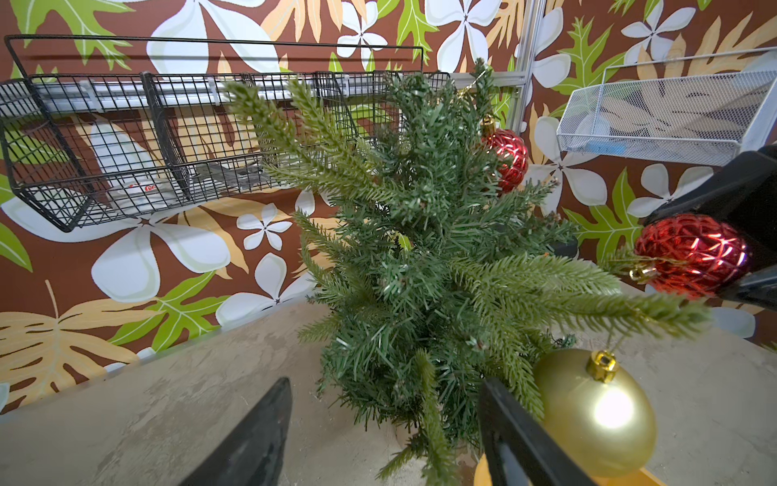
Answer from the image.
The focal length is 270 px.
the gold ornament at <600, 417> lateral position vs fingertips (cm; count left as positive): -10.1
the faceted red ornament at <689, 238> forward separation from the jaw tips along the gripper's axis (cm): 9.3
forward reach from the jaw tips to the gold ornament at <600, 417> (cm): 1.7
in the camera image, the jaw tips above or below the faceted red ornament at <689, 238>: below
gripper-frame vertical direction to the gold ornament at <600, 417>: down
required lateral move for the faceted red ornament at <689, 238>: right
